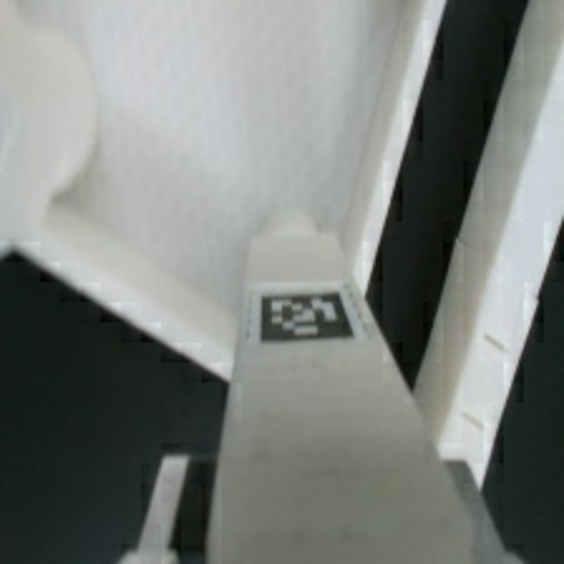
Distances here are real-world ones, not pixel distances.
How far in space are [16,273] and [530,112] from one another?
0.213 m

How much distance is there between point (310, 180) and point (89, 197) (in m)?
0.094

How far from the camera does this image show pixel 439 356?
0.174m

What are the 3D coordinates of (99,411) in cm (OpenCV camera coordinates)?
(-8.6, 3.5, 18.4)

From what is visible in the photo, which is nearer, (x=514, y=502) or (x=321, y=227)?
(x=321, y=227)

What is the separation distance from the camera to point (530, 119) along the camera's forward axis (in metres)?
0.150

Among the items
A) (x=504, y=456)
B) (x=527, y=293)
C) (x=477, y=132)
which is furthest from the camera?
(x=504, y=456)

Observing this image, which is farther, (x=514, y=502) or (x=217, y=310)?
(x=514, y=502)

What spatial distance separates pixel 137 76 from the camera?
162 millimetres

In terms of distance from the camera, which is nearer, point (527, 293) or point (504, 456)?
point (527, 293)

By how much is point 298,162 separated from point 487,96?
0.082 metres

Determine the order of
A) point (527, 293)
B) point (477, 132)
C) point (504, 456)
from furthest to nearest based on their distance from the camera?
point (504, 456)
point (477, 132)
point (527, 293)

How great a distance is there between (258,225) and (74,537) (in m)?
0.124

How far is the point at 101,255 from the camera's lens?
0.505 feet

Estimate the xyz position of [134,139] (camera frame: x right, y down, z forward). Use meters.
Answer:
(-0.063, -0.032, 0.166)

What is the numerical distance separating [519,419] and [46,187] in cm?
20.9

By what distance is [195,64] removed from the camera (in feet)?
0.534

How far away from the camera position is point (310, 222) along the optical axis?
0.563ft

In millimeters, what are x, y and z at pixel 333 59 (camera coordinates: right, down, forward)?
(20, -51, 165)

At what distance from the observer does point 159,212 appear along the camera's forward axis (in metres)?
0.171

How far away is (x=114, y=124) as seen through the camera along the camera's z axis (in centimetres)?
16.5

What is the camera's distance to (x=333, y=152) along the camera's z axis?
17.0cm

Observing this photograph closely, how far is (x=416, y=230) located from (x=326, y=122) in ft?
0.162
